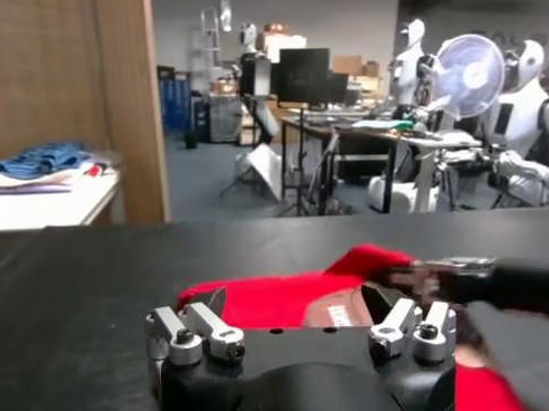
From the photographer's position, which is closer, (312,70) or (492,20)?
(312,70)

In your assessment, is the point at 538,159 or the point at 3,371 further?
the point at 538,159

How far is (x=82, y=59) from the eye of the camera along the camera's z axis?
4.025 feet

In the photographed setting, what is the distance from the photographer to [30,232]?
616mm

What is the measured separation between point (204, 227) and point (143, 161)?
0.569m

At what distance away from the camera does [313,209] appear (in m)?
2.848

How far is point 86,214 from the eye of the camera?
77.0 cm

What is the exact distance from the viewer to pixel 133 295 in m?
0.443

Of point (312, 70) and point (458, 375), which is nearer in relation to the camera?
point (458, 375)

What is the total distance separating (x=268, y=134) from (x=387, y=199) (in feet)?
6.045

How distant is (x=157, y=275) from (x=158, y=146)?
2.072 ft

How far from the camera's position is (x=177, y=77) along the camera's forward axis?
6276 millimetres

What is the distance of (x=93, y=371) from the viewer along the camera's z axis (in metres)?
0.327

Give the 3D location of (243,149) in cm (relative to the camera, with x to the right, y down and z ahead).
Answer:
(-49.8, -90.1, 590.0)

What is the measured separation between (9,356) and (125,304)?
11.5 cm

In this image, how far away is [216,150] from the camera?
18.721ft

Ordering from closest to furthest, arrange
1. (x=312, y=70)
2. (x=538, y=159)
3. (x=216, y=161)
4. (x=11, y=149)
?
(x=11, y=149) → (x=538, y=159) → (x=312, y=70) → (x=216, y=161)

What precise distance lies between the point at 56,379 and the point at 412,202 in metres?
2.839

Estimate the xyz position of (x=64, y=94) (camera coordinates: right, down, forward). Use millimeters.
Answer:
(-709, -375, 1243)

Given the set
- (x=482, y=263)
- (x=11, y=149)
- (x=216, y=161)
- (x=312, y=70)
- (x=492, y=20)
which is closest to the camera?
(x=482, y=263)

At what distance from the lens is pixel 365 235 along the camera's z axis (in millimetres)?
630

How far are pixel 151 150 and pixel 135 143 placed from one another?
0.097 m

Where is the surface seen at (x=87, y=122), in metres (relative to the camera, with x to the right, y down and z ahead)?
(-0.653, -0.291, 1.291)
